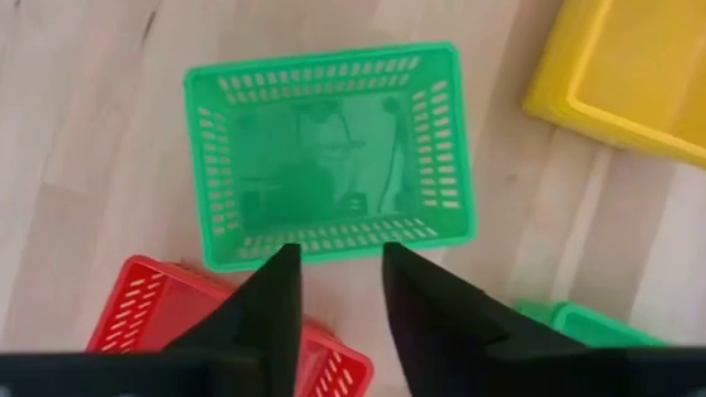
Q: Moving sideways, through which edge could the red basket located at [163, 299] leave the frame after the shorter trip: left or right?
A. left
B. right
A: A. left
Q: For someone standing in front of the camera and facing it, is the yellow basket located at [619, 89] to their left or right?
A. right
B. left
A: B. left
